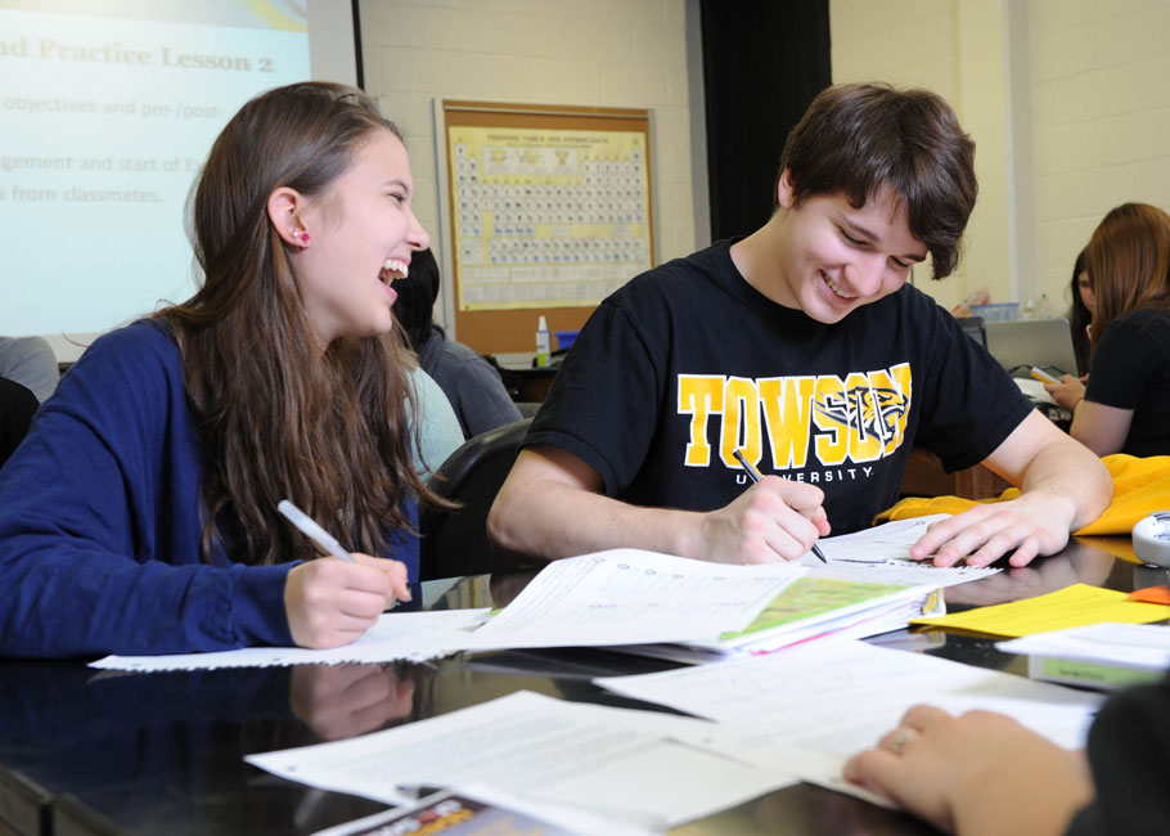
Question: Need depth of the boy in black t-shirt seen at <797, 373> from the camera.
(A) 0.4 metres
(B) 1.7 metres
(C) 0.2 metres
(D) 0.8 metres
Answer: B

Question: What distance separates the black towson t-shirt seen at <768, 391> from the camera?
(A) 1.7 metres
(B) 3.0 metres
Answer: A

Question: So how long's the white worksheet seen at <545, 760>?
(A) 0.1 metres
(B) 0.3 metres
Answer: B

